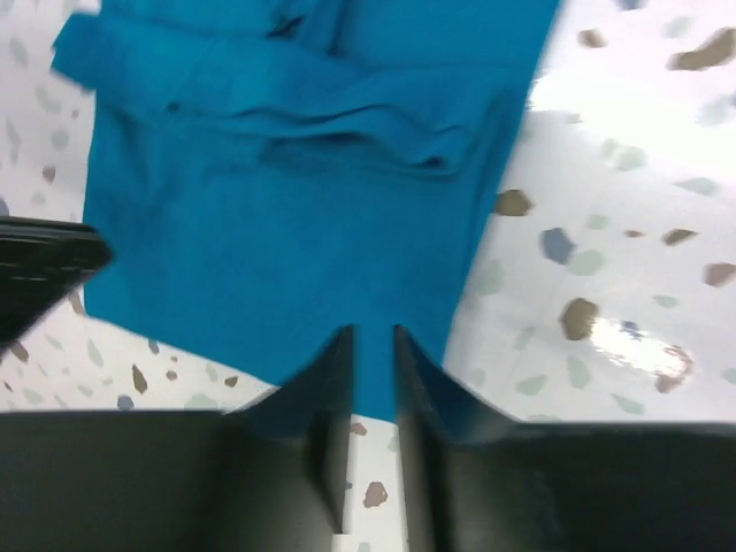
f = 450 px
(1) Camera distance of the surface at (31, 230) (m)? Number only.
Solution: 0.156
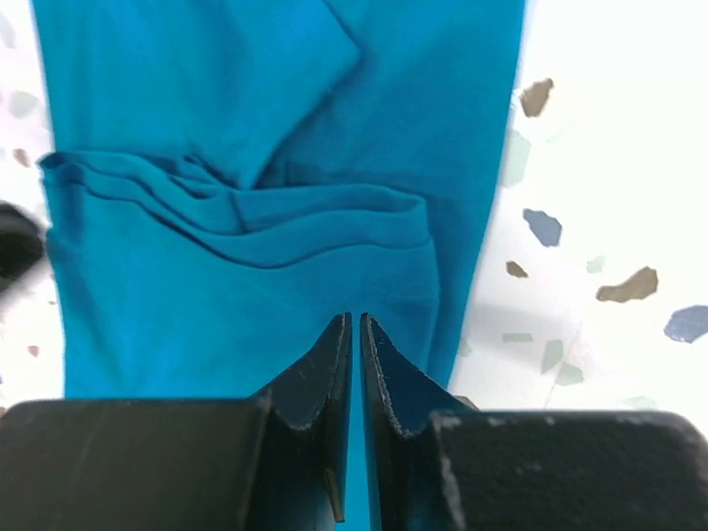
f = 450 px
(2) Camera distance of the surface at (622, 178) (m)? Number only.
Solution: 0.143
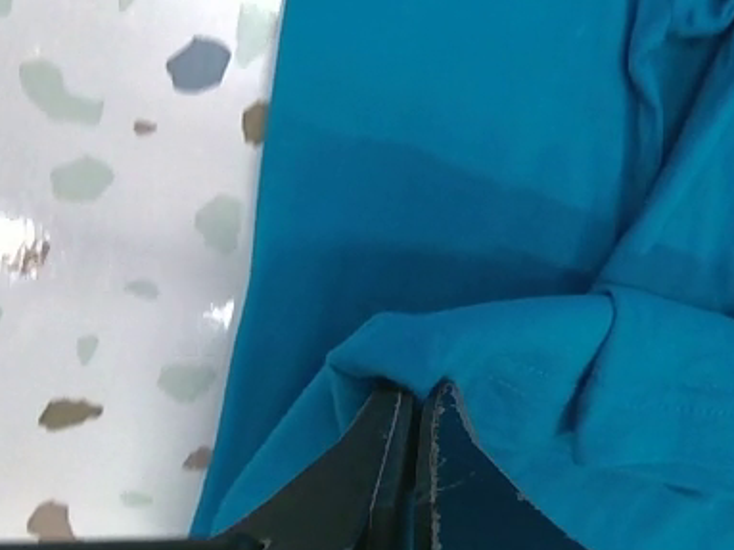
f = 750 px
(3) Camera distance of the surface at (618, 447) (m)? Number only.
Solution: 0.201
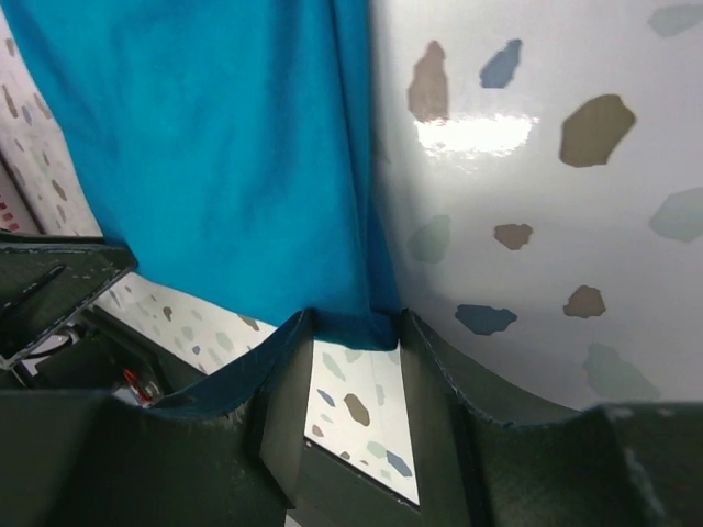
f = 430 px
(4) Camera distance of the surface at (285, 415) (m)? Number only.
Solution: 0.101
